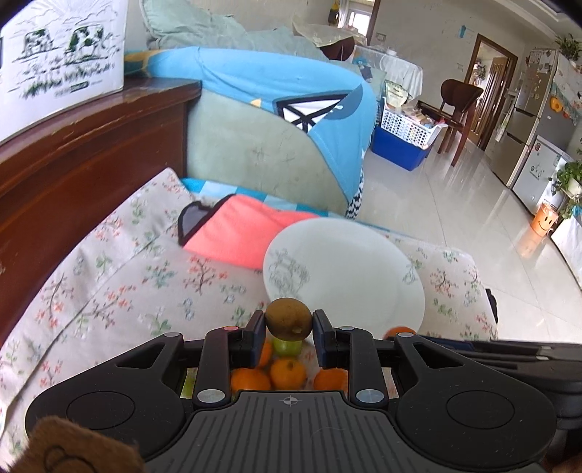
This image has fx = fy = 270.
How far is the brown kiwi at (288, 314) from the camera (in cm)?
14.4
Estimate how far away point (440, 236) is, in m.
1.12
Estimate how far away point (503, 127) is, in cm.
237.0
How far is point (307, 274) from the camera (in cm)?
32.1
